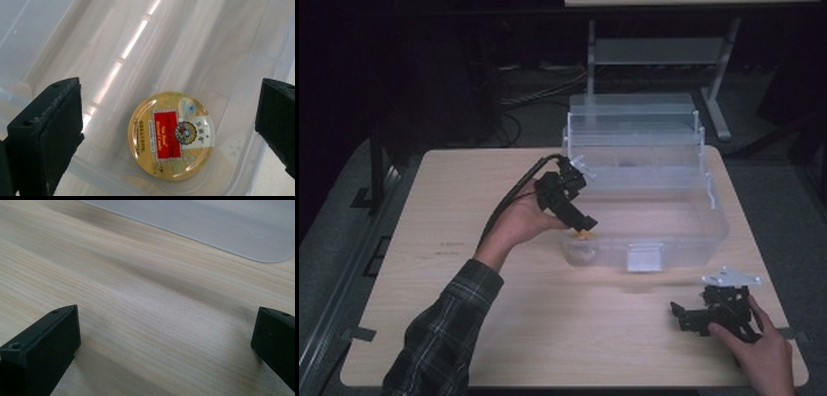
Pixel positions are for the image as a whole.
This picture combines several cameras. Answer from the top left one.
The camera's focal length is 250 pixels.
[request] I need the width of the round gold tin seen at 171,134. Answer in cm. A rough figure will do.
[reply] approximately 7 cm
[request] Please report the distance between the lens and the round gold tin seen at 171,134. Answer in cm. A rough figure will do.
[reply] approximately 20 cm
